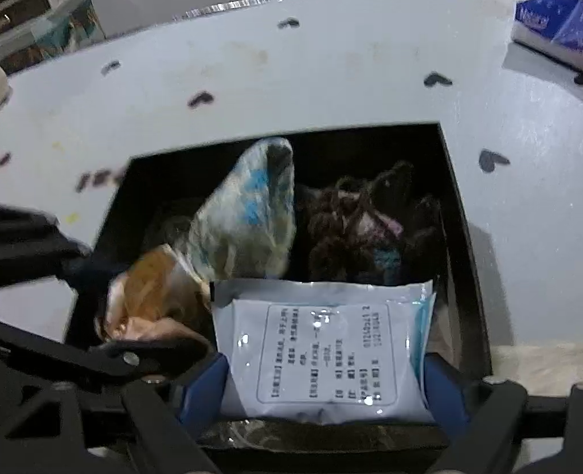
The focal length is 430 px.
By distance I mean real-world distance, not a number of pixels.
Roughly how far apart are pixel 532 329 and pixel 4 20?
138.0 cm

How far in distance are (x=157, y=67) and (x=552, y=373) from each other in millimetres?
526

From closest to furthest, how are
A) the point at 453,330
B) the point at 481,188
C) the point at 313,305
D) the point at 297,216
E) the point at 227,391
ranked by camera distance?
the point at 227,391 < the point at 313,305 < the point at 453,330 < the point at 297,216 < the point at 481,188

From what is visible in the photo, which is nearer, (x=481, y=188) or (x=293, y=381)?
(x=293, y=381)

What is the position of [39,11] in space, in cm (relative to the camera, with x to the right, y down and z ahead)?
(-71.2, -62.7, 91.3)

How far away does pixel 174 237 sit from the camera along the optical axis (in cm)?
27.4

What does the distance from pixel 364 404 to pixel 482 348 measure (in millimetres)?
56

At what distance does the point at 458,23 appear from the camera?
17.07 inches

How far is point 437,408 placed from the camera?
11.0cm

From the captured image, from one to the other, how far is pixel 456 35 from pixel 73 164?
0.441 meters

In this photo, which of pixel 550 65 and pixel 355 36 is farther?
pixel 355 36

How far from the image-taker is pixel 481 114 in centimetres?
32.8

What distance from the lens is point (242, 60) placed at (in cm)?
45.8

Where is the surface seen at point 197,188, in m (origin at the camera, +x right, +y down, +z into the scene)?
(-0.064, -0.033, 0.285)

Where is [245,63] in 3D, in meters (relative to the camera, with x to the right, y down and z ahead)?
(-0.054, -0.194, 0.450)

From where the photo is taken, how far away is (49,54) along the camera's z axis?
3.151ft

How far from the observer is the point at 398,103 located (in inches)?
14.01

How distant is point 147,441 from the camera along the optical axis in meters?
0.066

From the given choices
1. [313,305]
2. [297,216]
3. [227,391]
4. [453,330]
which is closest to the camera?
[227,391]

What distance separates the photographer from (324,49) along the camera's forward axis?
438 millimetres

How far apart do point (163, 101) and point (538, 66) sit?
401 mm

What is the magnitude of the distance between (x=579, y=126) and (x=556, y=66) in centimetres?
10.4

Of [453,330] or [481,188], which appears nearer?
[453,330]
